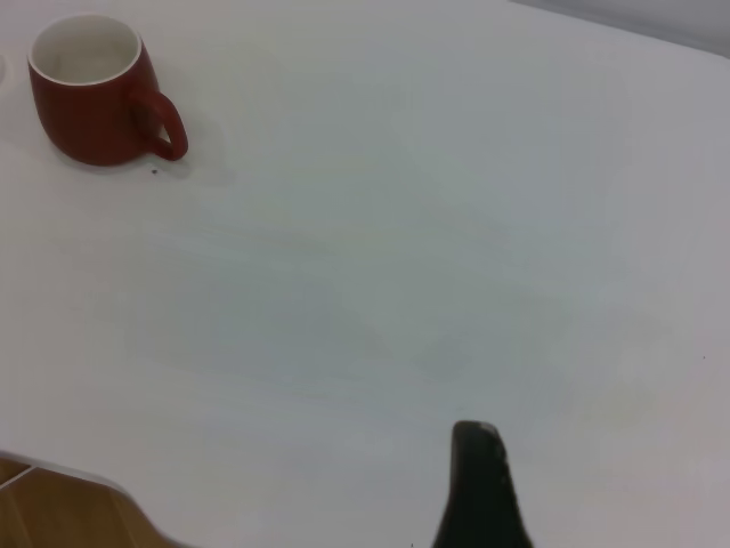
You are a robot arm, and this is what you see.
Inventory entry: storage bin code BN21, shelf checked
Estimate depth: the spot at <655, 239>.
Answer:
~580 mm
Between the spot at <705, 37> and the red cup seen at <84, 96>, which is nearer the lens?
Answer:
the red cup seen at <84, 96>
Quick one: the spot at <616, 501> or the wooden floor strip seen at <58, 513>, which is farther out from the camera?
Answer:
the wooden floor strip seen at <58, 513>
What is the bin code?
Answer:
The bin code is BN21.
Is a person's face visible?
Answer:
No, no face is visible.
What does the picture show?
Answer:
A dark red mug with a pale inside stands near the corner of a mostly bare white table, with a dark gripper part at the bottom edge and a bit of brown wooden floor below.
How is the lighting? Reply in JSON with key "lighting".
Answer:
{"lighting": "soft and even"}
